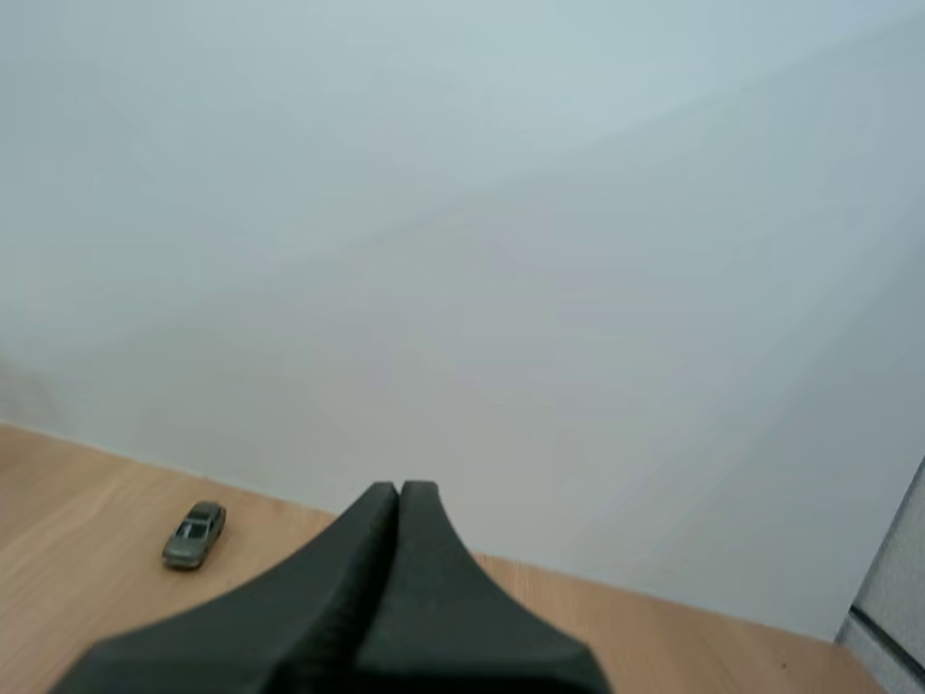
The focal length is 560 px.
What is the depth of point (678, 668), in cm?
43.2
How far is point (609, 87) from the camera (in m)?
0.422
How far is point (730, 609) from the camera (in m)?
0.530
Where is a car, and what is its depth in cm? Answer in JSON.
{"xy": [188, 548], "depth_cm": 38.3}
